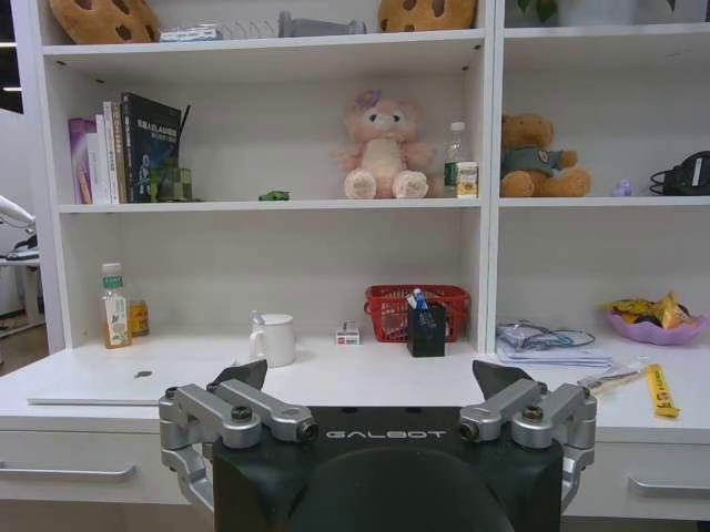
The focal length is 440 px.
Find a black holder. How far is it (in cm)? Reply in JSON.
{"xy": [427, 327], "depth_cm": 95.2}
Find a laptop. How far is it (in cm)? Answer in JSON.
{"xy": [107, 381], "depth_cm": 81.1}
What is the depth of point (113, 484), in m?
0.711
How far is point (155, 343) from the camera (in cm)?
108.9
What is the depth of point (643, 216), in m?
1.143
